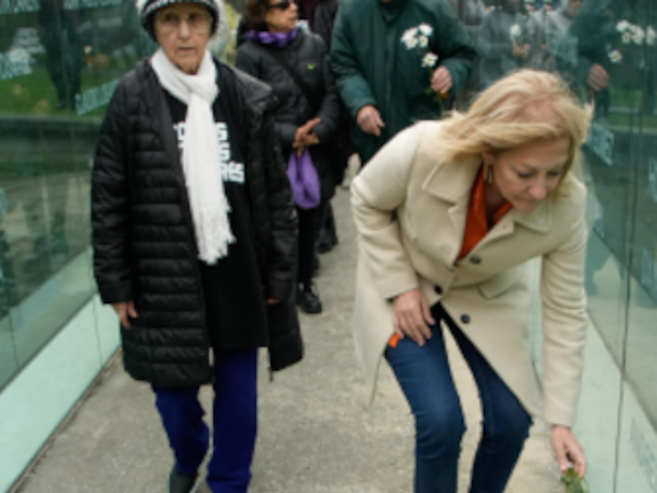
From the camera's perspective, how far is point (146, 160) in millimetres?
3342

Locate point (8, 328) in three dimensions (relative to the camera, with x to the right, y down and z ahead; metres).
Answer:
(-1.35, 0.35, 4.33)

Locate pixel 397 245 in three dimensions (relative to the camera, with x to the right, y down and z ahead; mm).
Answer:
(202, -2, 2927)

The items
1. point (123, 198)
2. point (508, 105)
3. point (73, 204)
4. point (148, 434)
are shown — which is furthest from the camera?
point (73, 204)

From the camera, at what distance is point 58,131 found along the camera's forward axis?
506 centimetres

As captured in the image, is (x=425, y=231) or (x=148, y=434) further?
(x=148, y=434)

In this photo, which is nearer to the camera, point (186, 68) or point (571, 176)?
point (571, 176)

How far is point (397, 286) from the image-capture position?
2906 mm

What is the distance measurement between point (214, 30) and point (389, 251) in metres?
1.19

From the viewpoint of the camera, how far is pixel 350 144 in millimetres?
6188

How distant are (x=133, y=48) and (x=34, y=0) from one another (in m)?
1.66

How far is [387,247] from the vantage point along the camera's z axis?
293 centimetres

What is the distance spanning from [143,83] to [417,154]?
3.48 feet

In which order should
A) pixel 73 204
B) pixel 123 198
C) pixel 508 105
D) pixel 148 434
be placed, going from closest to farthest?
pixel 508 105
pixel 123 198
pixel 148 434
pixel 73 204

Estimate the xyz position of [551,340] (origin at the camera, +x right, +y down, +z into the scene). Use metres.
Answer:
(0.65, 0.27, 2.89)

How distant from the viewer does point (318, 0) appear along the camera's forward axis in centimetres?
747

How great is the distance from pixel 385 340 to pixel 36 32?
8.66 feet

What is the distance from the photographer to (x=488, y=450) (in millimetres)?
3021

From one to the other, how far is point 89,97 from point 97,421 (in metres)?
1.83

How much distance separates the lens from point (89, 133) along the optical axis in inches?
218

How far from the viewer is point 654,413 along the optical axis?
310cm

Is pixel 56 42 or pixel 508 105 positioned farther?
pixel 56 42

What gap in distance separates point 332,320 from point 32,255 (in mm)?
1881
